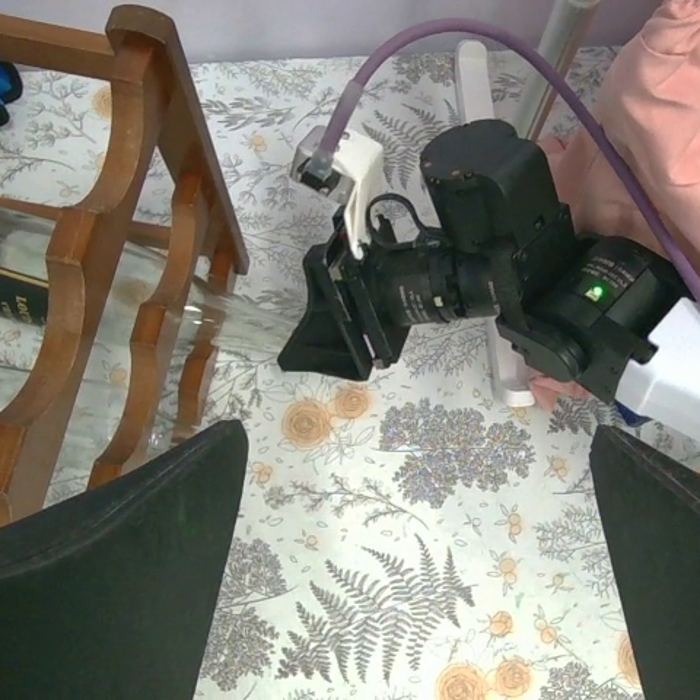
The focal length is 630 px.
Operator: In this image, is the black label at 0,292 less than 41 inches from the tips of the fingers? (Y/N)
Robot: Y.
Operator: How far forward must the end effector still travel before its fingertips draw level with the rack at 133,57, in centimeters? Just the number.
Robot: 21.5
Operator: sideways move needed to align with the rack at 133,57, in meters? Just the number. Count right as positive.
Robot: -0.138
